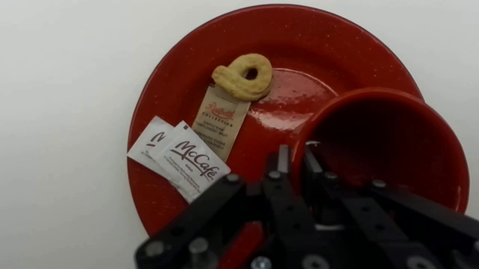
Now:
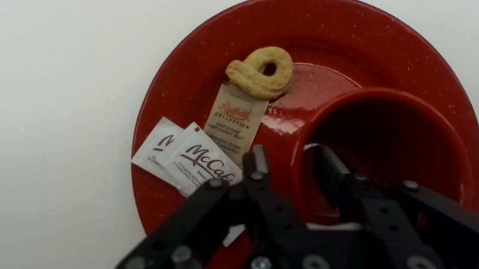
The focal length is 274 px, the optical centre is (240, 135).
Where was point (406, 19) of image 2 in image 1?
[376, 30]
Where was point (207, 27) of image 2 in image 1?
[196, 35]
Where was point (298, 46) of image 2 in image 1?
[277, 53]
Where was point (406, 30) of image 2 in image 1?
[373, 41]
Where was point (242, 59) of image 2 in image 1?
[227, 65]
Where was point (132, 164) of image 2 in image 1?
[128, 158]
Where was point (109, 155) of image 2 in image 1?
[107, 149]
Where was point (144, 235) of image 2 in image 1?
[138, 220]
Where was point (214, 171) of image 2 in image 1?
[201, 164]
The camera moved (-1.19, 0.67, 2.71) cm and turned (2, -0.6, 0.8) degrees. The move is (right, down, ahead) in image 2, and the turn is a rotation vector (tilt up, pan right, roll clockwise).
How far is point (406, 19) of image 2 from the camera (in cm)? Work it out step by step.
In image 1: (376, 30)
Lens distortion: small
Without the rotation = (376, 30) rotated by (-2, 0.6, -0.8) degrees = (376, 38)
Shift in x = 376 - 406 = -30 px
Pixels from centre = 376 - 240 = 136 px
Depth = (focal length × move right - pixels from centre × move ahead) / shift = (274 × (-1.19) - 136 × 2.71) / (-30) = (-326.06 - 368.56) / (-30) = -694.62 / (-30) = 23.2 cm
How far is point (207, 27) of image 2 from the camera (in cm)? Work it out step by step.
In image 1: (196, 35)
Lens distortion: small
Without the rotation = (196, 35) rotated by (-2, 0.6, -0.8) degrees = (198, 46)
Shift in y = 46 - 27 = 19 px
Pixels from centre = 46 - 135 = -89 px
Depth = (focal length × move down - pixels from centre × move ahead) / shift = (274 × 0.67 - (-89) × 2.71) / 19 = (183.58 - (-241.19)) / 19 = 424.77 / 19 = 22.4 cm
